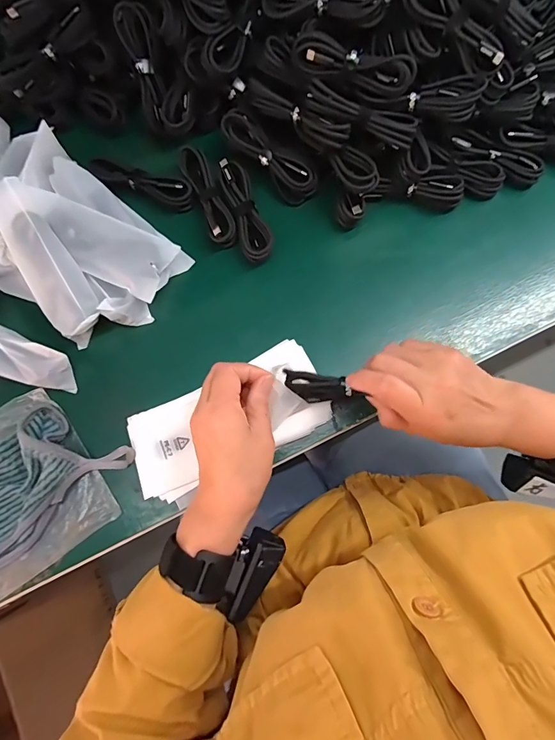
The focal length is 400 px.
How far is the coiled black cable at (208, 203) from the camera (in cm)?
41.5
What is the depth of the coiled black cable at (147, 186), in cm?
41.7
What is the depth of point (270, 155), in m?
0.402
